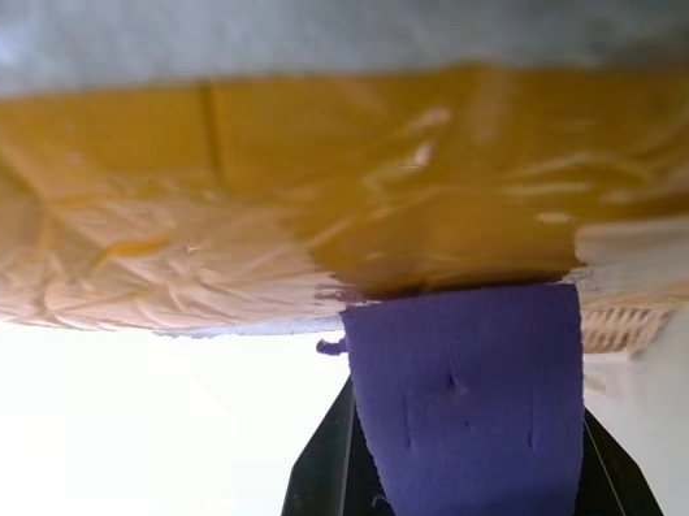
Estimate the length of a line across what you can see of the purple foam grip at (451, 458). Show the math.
Physical span: about 2.5 cm
Edges: (377, 469), (583, 439)
Apparent span = sqrt((583 - 377)^2 + (469 - 439)^2) = 208 px
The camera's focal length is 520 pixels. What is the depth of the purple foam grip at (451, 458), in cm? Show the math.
Depth = focal length * physical span / apparent span = 520 * 2.5 / 208 = 6.2 cm
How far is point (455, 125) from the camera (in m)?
0.038
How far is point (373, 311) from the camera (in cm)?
6.0
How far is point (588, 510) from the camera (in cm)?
6.5
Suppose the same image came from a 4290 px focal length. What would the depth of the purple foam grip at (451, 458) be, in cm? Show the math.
Depth = focal length * physical span / apparent span = 4290 * 2.5 / 208 = 51.6 cm
